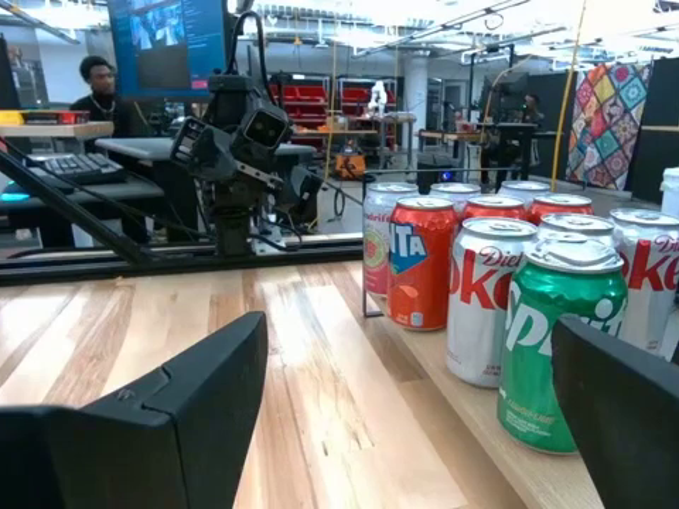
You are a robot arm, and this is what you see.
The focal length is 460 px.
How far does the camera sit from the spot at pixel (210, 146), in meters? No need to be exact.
0.63 meters or so.
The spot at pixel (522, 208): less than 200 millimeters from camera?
No.
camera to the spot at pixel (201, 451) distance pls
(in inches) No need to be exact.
It's roughly 3 inches from the lens.
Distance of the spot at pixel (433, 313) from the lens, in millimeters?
It's roughly 424 millimeters from the lens.
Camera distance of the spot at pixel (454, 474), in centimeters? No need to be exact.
Looks like 33 centimeters.
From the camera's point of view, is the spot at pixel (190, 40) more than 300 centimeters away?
No.
